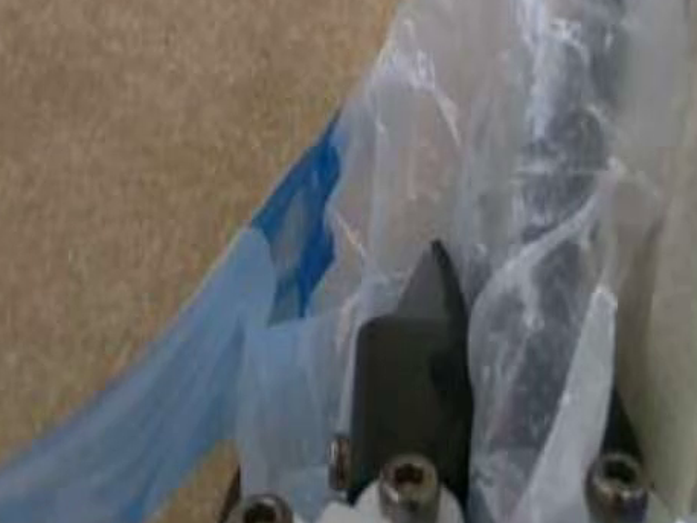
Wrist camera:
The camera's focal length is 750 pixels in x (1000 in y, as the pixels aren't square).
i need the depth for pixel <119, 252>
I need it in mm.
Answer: 386
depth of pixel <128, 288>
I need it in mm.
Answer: 378
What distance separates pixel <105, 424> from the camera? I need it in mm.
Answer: 342
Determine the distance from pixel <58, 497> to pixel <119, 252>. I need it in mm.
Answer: 99
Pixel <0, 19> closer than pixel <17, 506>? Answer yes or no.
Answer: no
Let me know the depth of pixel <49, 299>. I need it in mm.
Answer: 368
